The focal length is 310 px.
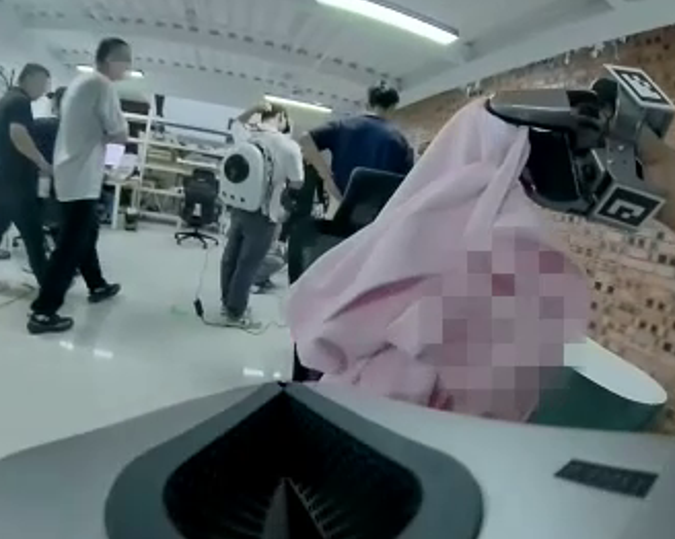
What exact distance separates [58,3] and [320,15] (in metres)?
3.265

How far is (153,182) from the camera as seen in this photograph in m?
4.628

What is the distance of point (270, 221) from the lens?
203.1cm

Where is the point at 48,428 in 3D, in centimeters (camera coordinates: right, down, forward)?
(-110.5, 70.0, 86.6)

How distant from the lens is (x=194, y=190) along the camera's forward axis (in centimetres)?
375.1

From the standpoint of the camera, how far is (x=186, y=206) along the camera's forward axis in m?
3.828

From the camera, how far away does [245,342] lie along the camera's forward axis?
2.050 metres

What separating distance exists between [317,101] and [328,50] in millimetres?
1472

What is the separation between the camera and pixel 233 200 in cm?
180.7

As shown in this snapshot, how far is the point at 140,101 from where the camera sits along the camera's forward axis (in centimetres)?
417.8

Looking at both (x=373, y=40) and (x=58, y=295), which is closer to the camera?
(x=58, y=295)

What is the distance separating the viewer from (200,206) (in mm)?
3848

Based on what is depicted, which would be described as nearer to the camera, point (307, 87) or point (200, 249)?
point (200, 249)

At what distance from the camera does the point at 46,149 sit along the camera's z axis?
58.05 inches

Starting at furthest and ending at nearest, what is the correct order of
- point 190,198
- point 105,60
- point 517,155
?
point 190,198 → point 105,60 → point 517,155

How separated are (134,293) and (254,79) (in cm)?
415.9

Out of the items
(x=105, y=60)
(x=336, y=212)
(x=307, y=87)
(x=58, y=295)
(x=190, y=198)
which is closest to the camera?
(x=336, y=212)

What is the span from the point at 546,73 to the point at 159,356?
11.373 feet

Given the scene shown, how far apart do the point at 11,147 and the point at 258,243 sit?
6.009 feet

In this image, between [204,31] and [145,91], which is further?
[145,91]

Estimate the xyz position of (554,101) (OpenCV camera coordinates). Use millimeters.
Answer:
(196, -137, 226)

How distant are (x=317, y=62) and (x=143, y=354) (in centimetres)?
416.6

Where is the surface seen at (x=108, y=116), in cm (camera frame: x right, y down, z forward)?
(-121.4, -80.4, 123.9)
